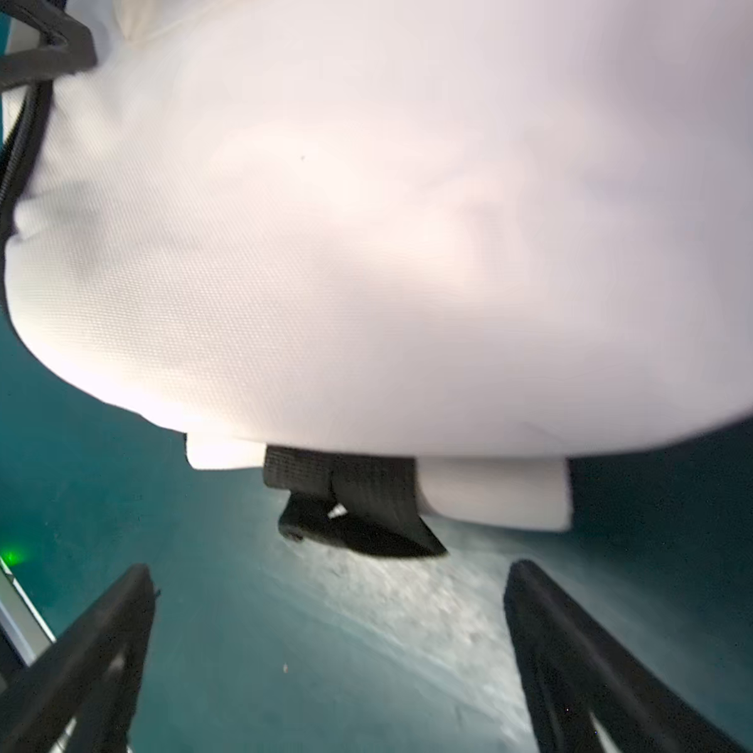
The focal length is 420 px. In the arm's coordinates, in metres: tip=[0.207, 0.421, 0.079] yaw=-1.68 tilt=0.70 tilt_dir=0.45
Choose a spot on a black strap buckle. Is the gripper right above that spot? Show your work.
Black strap buckle: pixel (349, 505)
Spot straight below the gripper: (394, 531)
Error right in the image ≈ -0.004 m
Error up in the image ≈ 0.016 m
Image right, in the arm's axes = (cos(yaw), sin(yaw)) = (cos(-1.68), sin(-1.68)) = (-0.109, -0.994)
Image up, in the arm's axes = (-sin(yaw), cos(yaw)) = (0.994, -0.109)
Move = error right × image right + error up × image up = -0.004 × (-0.109, -0.994) + 0.016 × (0.994, -0.109) = (0.016, 0.002) m
Target = tip + move = (0.207, 0.421) + (0.016, 0.002) = (0.223, 0.423) m
Distance to move = √(0.016² + 0.002²) = 0.016 m
Lined up (within 0.02 m)? 0.016 < 0.02, so yes
